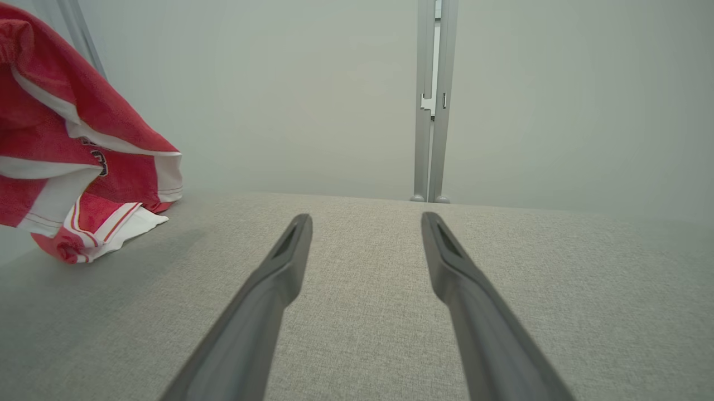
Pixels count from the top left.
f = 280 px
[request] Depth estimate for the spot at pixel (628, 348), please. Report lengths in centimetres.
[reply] 20.2 cm.
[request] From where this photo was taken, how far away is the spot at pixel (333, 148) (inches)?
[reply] 29.8 in.
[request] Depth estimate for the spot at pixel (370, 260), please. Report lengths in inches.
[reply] 12.2 in.
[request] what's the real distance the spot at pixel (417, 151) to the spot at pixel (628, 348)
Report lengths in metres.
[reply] 0.558 m.
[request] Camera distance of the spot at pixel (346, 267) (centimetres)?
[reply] 30.4 cm.
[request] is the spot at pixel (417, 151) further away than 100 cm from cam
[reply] No.
